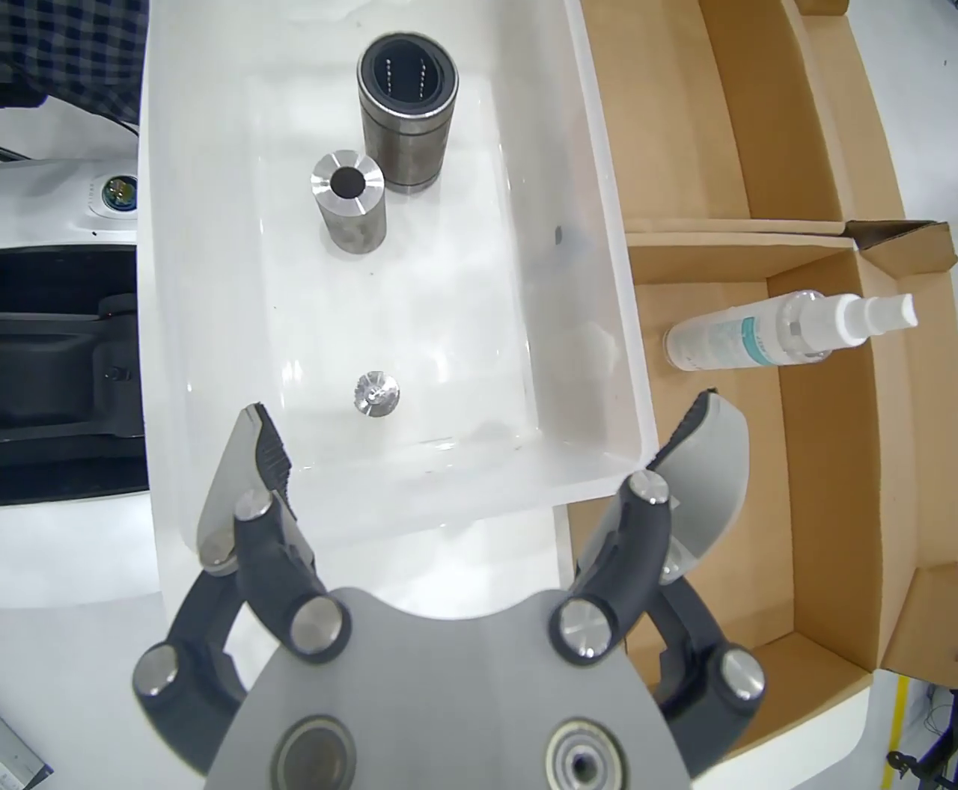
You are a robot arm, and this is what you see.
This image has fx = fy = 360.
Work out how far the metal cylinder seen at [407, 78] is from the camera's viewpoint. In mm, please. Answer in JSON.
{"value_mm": 184}
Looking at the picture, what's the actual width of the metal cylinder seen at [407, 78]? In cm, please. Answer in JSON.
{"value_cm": 4.7}
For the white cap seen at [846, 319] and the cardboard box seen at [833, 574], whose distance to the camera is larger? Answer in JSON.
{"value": "cardboard box"}
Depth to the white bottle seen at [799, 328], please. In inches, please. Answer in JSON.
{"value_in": 6.8}
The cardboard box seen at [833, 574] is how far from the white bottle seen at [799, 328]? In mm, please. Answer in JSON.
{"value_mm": 232}
